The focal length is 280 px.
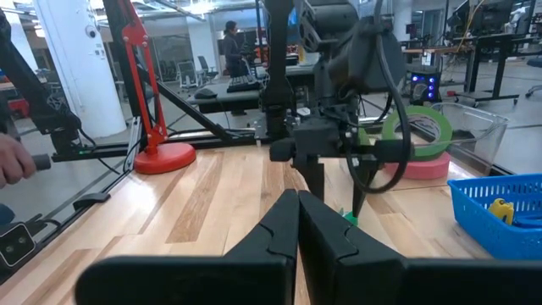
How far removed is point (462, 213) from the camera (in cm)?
35.2

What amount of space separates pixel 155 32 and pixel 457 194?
4384 mm

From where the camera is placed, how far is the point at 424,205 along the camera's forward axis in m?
0.419

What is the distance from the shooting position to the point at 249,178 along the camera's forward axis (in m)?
0.568

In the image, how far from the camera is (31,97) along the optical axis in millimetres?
684

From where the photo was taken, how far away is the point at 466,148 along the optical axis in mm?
504

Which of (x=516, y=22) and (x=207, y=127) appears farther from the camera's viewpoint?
(x=516, y=22)

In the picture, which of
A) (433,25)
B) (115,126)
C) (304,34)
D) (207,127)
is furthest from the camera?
(433,25)

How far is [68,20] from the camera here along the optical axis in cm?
296.4

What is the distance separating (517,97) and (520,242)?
5.027m

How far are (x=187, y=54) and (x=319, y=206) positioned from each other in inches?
173.27

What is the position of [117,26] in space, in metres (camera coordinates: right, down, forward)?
(-0.338, -0.276, 0.591)

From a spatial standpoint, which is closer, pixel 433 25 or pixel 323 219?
pixel 323 219

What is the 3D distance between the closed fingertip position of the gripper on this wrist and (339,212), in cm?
33.5

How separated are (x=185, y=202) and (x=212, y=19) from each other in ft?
12.739

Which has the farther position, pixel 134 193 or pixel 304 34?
pixel 134 193

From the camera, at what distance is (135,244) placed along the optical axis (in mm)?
394

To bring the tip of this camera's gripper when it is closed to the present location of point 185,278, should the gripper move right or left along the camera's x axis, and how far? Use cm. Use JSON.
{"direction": "left", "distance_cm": 2.2}

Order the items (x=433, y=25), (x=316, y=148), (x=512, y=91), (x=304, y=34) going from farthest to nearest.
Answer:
(x=512, y=91)
(x=433, y=25)
(x=304, y=34)
(x=316, y=148)

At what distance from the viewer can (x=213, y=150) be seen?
75.0 cm

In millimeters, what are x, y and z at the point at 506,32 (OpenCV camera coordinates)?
(3020, -1576, 3546)

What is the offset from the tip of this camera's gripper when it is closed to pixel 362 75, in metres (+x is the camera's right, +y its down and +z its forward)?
(0.080, -0.098, 0.171)

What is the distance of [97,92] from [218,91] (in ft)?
8.931

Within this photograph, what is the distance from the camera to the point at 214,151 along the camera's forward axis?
0.742m

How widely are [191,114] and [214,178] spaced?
0.777 feet

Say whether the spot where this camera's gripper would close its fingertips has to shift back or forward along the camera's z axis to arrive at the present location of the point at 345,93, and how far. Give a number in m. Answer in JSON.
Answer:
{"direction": "forward", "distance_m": 0.217}

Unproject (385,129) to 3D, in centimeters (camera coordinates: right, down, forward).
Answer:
(22.2, -4.9, 54.3)
